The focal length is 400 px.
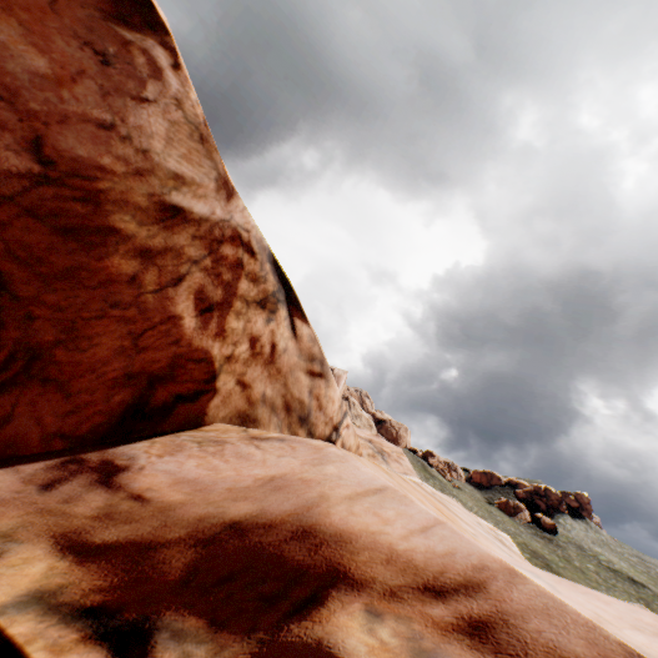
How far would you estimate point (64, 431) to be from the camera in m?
5.75

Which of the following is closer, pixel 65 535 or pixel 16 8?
pixel 65 535

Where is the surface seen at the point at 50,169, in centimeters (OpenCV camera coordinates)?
(-361, -211, 535)

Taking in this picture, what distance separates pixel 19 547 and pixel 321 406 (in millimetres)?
6024

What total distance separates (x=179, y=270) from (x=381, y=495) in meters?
4.57

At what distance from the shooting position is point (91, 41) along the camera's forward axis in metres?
6.22

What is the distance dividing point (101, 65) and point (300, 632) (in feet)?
25.2

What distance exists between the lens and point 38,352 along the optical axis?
558 cm

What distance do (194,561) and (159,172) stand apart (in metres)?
5.46

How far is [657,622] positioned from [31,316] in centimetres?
772

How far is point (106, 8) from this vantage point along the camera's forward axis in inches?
261

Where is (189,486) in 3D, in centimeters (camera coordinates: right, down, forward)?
(-155, 174, 473)

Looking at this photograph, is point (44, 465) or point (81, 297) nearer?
point (44, 465)

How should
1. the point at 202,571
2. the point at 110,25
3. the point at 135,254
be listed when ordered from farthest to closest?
the point at 110,25, the point at 135,254, the point at 202,571

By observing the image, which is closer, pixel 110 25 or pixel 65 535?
pixel 65 535

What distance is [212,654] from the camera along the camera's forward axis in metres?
2.35

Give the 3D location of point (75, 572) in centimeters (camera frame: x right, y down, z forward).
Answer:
(-182, 175, 316)

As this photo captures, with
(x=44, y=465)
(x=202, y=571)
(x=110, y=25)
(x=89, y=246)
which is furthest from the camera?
(x=110, y=25)

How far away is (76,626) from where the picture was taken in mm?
2591

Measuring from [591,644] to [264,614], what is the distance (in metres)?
1.91

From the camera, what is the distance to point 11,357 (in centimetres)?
544

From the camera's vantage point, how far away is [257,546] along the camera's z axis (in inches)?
133

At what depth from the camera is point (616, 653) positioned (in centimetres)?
223
